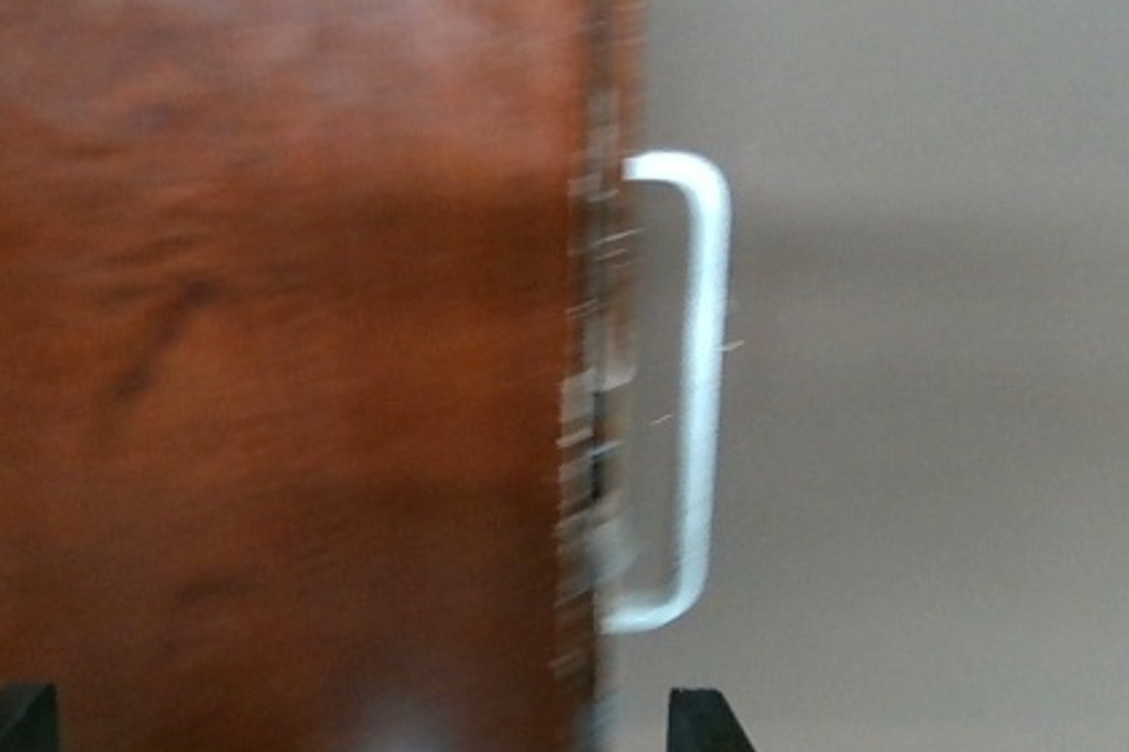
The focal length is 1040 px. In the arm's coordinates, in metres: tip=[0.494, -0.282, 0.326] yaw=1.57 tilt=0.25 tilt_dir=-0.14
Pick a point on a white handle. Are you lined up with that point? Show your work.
White handle: pixel (640, 614)
Spot straight below the gripper: (407, 399)
Offset right in the picture ~ 0.105 m
Offset up in the picture ~ -0.211 m
Picture right, in the arm's axes = (cos(yaw), sin(yaw)) = (cos(1.57), sin(1.57)) = (0.001, 1.000)
Picture up, in the arm's axes = (-sin(yaw), cos(yaw)) = (-1.000, 0.001)
Move = offset right * picture right + offset up * picture up = 0.105 * (0.001, 1.000) + (-0.211) * (-1.000, 0.001) = (0.211, 0.105) m
Target = tip + move = (0.494, -0.282) + (0.211, 0.105) = (0.705, -0.177) m
Distance to move = sqrt(0.211**2 + 0.105**2) = 0.236 m
Lined up (within 0.02 m)? 0.236 >= 0.02, so no
